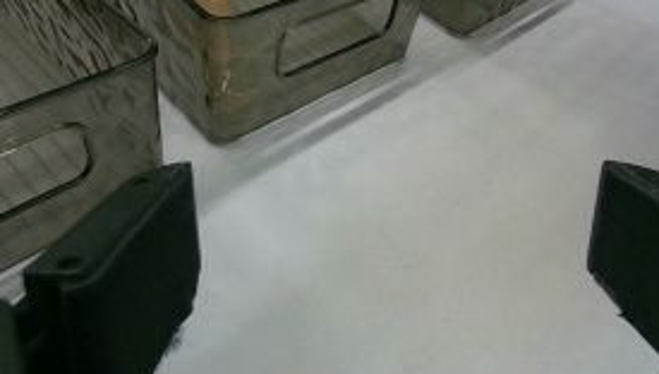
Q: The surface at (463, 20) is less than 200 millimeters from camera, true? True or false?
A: false
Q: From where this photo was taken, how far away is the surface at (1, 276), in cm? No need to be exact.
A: That's 21 centimeters.
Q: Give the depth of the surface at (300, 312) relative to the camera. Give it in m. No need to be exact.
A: Maybe 0.22 meters.
